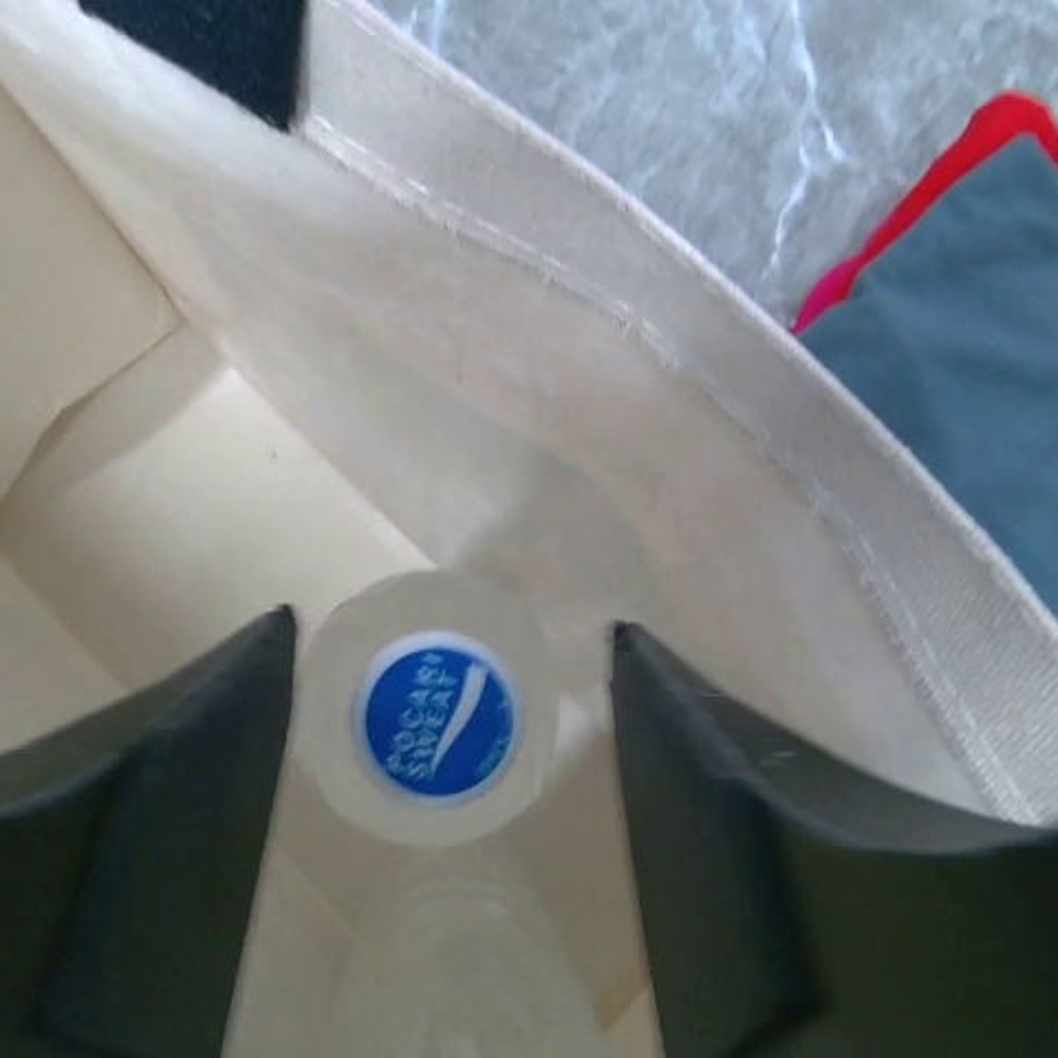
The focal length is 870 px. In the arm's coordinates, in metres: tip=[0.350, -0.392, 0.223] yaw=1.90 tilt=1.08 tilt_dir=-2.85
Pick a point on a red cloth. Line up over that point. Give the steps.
Red cloth: at (1015, 115)
Going straight down, the gripper lands at: (433, 675)
Offset right in the picture ≈ 0.230 m
Offset up in the picture ≈ 0.227 m
Picture right, in the arm's axes = (cos(yaw), sin(yaw)) = (cos(1.90), sin(1.90)) = (-0.323, 0.946)
Picture up, in the arm's axes = (-sin(yaw), cos(yaw)) = (-0.946, -0.323)
Move = offset right · picture right + offset up · picture up = 0.230 · (-0.323, 0.946) + 0.227 · (-0.946, -0.323) = (-0.289, 0.144) m
New position = tip + move = (0.350, -0.392) + (-0.289, 0.144) = (0.061, -0.248) m
Distance to move = √((-0.289)² + 0.144²) = 0.323 m
Lined up before the move (within 0.02 m)? 0.323 ≥ 0.02, so no
